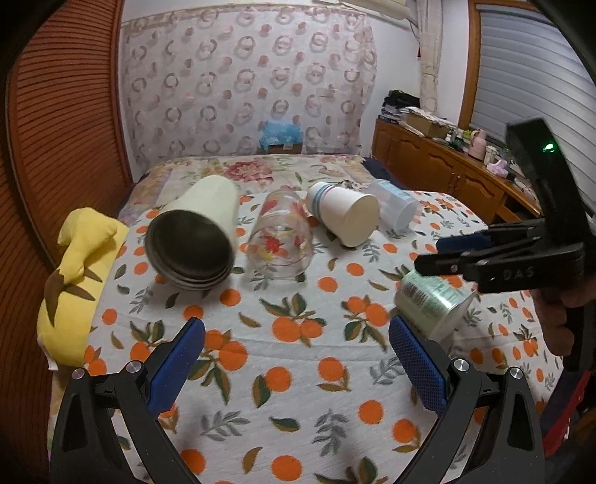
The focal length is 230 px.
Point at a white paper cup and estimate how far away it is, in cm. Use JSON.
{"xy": [345, 219], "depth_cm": 25.1}
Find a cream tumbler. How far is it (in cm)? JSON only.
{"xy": [197, 245], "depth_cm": 24.6}
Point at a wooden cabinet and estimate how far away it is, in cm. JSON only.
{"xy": [447, 175], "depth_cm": 130.5}
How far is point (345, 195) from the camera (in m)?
0.264
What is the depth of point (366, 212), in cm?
26.7
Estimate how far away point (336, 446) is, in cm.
11.8
